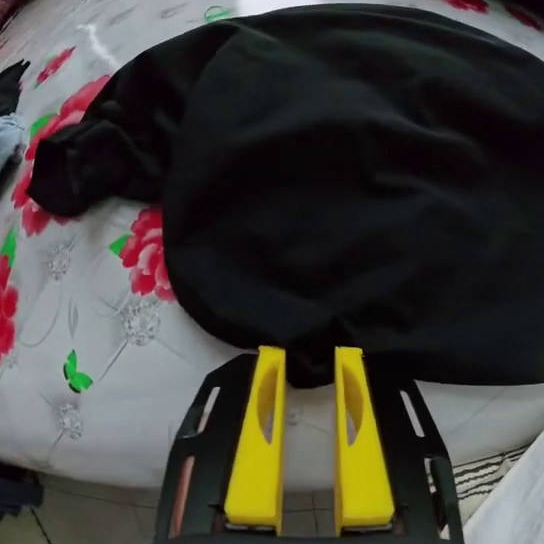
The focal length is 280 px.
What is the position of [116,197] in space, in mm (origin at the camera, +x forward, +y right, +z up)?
(269, -157, 82)

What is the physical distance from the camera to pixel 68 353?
245 millimetres

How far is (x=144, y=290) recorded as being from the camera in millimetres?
242

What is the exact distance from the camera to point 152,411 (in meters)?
0.218

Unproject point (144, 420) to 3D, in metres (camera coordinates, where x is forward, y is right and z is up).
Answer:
(0.218, -0.120, -0.125)

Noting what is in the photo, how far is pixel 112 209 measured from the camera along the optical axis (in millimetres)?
267

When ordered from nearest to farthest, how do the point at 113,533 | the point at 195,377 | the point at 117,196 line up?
the point at 195,377, the point at 117,196, the point at 113,533

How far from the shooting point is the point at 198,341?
0.224 metres

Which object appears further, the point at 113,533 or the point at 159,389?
the point at 113,533

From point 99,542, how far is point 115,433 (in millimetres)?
1768

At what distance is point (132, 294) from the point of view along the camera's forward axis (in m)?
0.243

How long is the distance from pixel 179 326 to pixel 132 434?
0.376 feet

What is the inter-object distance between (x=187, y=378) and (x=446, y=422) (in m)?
0.214

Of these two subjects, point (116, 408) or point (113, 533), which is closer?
point (116, 408)

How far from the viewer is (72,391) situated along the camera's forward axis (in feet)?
0.769

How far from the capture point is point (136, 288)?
24.4 cm

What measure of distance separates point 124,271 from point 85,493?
5.676 ft

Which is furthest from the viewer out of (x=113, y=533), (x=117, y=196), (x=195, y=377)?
(x=113, y=533)

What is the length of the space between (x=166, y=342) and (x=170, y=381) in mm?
33

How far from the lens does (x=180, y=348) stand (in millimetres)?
225

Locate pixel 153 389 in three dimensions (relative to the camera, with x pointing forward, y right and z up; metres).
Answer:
(0.221, -0.107, -0.095)

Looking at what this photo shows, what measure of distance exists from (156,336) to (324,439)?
16.6 cm

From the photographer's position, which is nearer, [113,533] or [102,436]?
[102,436]
